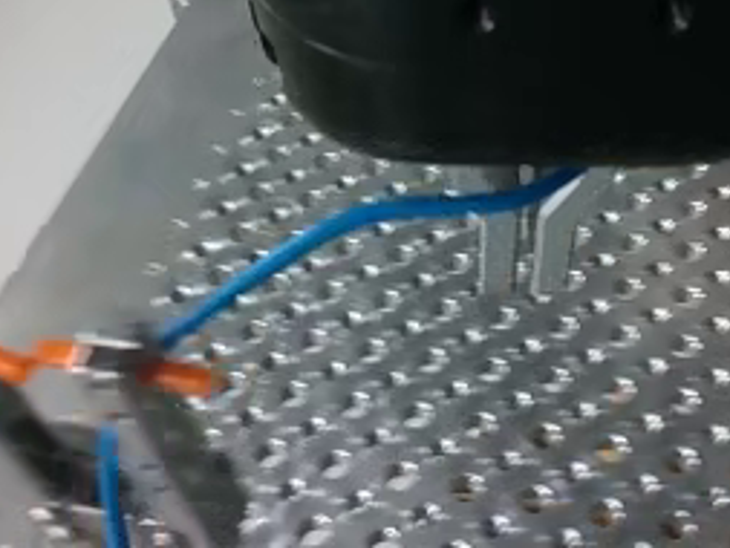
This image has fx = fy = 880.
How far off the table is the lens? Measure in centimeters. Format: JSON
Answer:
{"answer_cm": 24.9}
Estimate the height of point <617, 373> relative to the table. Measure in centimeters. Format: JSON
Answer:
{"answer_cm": 0.0}
